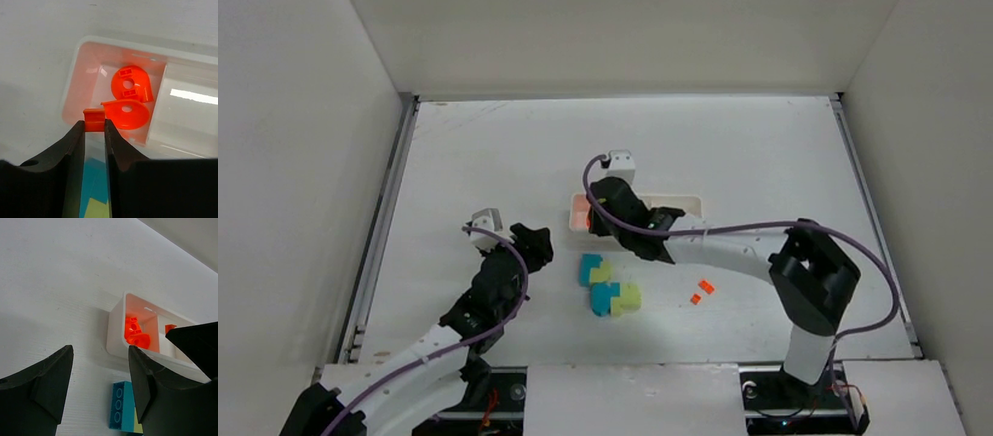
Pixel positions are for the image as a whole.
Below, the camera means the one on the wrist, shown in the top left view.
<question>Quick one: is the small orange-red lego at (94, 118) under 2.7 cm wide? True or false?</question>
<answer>True.</answer>
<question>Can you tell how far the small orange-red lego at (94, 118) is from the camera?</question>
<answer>15.0 cm.</answer>
